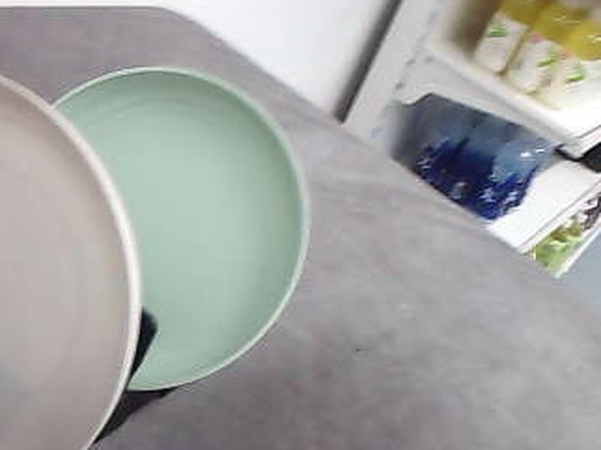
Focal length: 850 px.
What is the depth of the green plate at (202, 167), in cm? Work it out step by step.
Real span ≈ 19.5 cm
Opposite edges: (160, 70), (236, 357)
Apparent span = √((236 - 160)² + (357 - 70)²) = 297 px
Distance from the camera = focal length · real span / apparent span = 850 · 19.5 / 297 = 55.8 cm
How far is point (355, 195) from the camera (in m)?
0.925
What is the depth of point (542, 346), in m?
0.834
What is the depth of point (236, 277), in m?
0.528
